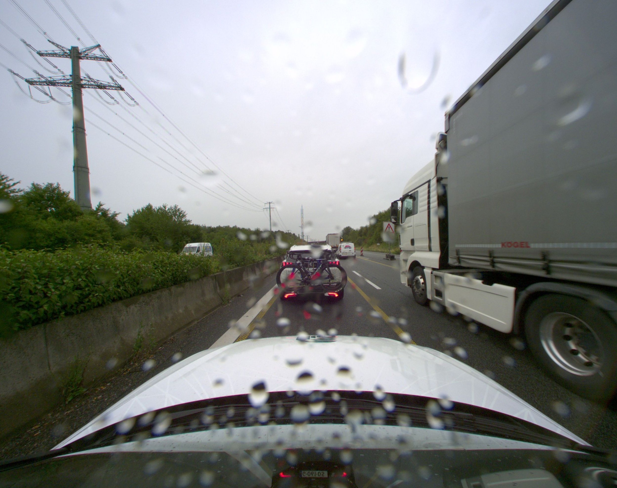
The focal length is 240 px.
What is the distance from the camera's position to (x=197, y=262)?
5.69 m

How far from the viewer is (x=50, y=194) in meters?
30.5

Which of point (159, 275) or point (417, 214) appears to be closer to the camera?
point (159, 275)

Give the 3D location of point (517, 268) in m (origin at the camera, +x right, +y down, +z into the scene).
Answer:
(2.63, 0.31, 2.97)

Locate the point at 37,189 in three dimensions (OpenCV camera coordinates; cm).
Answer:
(-3412, -672, 3076)

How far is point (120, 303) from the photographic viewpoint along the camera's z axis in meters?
3.36

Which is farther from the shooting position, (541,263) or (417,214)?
(417,214)

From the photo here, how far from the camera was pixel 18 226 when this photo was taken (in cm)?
2131

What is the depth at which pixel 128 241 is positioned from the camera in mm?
31589

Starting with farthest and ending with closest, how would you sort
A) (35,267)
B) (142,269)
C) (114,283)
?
(142,269) > (114,283) > (35,267)

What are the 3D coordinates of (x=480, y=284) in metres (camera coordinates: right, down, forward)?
(2.67, 0.63, 3.68)

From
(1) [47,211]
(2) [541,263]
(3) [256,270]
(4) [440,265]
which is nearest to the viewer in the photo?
(2) [541,263]

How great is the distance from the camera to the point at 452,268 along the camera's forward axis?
16.9 ft

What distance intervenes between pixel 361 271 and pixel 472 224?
1038cm

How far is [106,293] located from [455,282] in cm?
534

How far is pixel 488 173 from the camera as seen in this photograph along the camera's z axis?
3.45m

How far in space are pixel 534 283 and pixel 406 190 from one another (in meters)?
3.84

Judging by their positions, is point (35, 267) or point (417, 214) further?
point (417, 214)

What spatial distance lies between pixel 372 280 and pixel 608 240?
8.37 m

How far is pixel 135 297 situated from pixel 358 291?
6.00 metres

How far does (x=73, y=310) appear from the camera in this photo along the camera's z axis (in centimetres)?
271

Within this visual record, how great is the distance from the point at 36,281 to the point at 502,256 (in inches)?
212

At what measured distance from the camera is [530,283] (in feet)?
12.2
